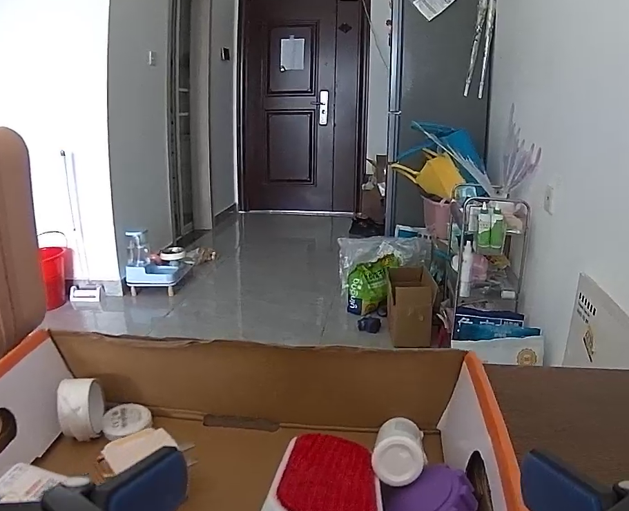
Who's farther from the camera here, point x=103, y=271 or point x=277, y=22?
point x=277, y=22

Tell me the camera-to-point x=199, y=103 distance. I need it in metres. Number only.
3.86

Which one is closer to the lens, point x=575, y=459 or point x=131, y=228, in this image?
point x=575, y=459

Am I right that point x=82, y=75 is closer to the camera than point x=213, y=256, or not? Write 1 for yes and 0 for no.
1

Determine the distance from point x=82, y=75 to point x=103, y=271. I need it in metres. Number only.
1.11

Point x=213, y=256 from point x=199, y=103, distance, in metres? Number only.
1.27

